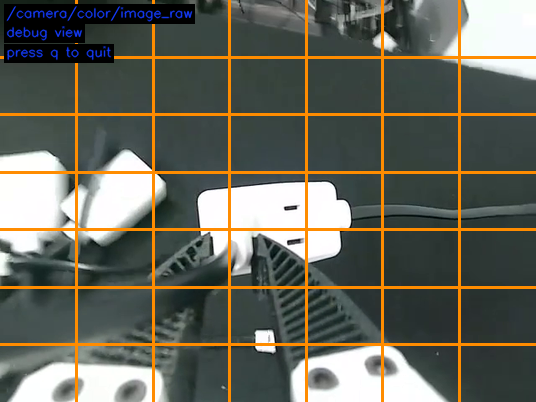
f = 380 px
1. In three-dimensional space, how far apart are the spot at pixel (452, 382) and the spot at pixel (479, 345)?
27 mm
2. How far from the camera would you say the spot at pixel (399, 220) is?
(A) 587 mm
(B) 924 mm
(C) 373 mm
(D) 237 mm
D
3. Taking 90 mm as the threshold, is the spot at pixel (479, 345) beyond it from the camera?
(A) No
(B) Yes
B
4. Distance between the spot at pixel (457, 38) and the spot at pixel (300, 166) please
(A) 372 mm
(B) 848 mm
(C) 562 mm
B
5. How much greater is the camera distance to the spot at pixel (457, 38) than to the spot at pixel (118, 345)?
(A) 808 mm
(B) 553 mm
A
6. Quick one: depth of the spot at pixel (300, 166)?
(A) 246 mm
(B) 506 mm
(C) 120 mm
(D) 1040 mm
A
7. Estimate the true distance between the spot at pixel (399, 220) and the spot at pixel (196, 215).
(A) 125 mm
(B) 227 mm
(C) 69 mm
A
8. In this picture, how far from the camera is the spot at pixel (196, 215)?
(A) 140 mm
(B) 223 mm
B
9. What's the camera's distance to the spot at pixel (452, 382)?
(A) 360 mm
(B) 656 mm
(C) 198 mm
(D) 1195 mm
C
